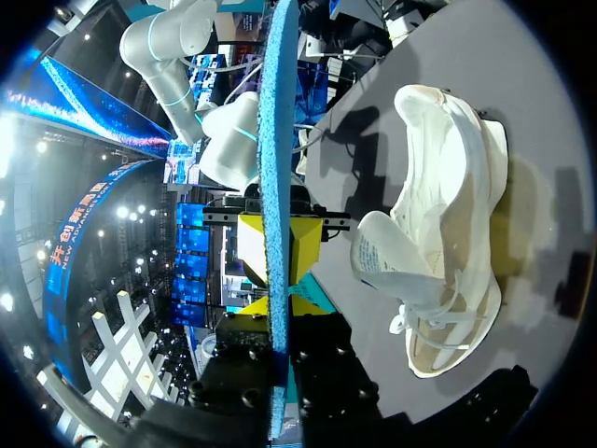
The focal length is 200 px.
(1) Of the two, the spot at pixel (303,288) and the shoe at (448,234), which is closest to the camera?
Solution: The shoe at (448,234).
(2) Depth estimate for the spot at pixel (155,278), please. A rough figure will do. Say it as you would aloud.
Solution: Five thousand five hundred eighty-nine millimetres.
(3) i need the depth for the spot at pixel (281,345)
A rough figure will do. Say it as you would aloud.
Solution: Sixty-seven millimetres.
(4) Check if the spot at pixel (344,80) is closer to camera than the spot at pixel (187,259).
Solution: Yes.
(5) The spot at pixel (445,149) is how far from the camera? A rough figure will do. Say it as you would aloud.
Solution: One hundred twenty-three millimetres.
